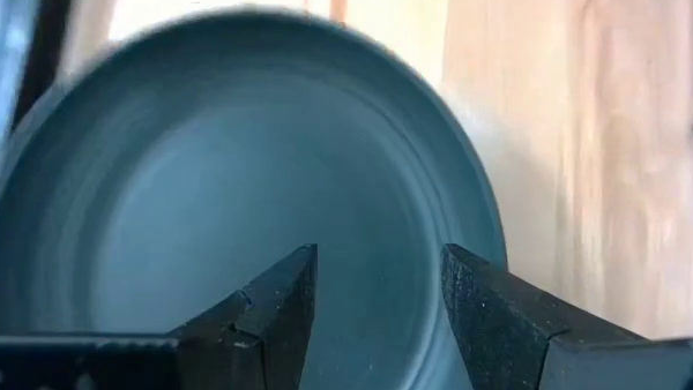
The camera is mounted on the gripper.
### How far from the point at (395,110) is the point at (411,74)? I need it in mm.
~15 mm

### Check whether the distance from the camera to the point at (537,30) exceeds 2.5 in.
yes

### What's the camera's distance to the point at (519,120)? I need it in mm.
~153 mm

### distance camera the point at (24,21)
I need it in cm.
~19.5 cm

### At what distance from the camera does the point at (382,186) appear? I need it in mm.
~153 mm

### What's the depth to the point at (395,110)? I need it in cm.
~14.9 cm

